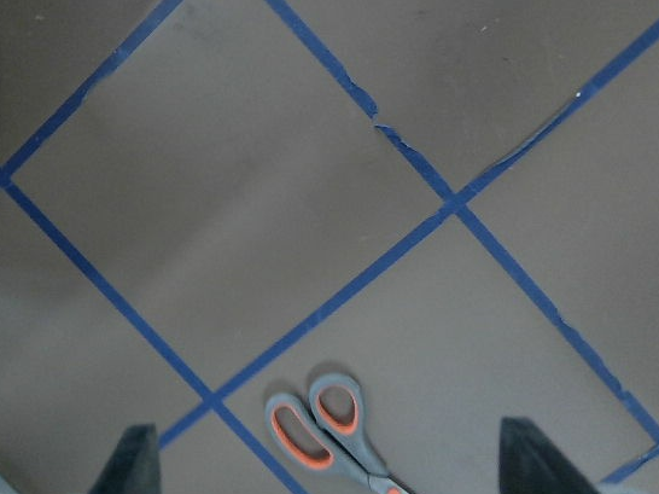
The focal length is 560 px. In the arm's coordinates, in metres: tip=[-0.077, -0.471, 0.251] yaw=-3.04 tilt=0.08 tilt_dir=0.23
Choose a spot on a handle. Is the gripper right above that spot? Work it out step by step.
Handle: pixel (347, 430)
Going straight down, the gripper lands at: (330, 270)
Gap right in the image ~ 0.011 m
Gap up in the image ~ -0.122 m
Image right, in the arm's axes = (cos(yaw), sin(yaw)) = (cos(-3.04), sin(-3.04)) = (-0.995, -0.101)
Image up, in the arm's axes = (-sin(yaw), cos(yaw)) = (0.101, -0.995)
Move = gap right * image right + gap up * image up = 0.011 * (-0.995, -0.101) + (-0.122) * (0.101, -0.995) = (-0.023, 0.120) m
Target = tip + move = (-0.077, -0.471) + (-0.023, 0.120) = (-0.100, -0.351) m
Length of the move = sqrt((-0.023)**2 + 0.120**2) = 0.122 m
Lined up (within 0.02 m)? 0.122 >= 0.02, so no
